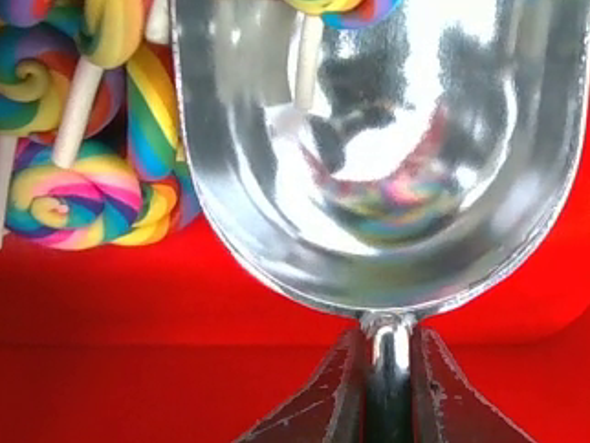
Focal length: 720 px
> Could you estimate how far the metal scoop at x=429, y=57 is from the camera? Answer in inches. Tell me briefly.
Estimated at 4.6 inches.
> Assess if the spot at x=96, y=43 is at a larger distance from the camera than the spot at x=33, y=350. Return a boolean.
false
> how much further back is the spot at x=431, y=273 compared to the spot at x=416, y=410
Answer in inches. Tell me briefly.
Looks like 0.9 inches.
> Guess how far the spot at x=220, y=8 is from the lens. Answer in inches. Answer in a sentence.
The depth is 4.4 inches.
> How much distance separates the camera from the spot at x=554, y=105? Answer in inches. Tell me briefly.
4.5 inches from the camera.
> Please report the distance between the lens and the spot at x=468, y=270. Answer in inches. Tell me briefly.
Looks like 4.6 inches.
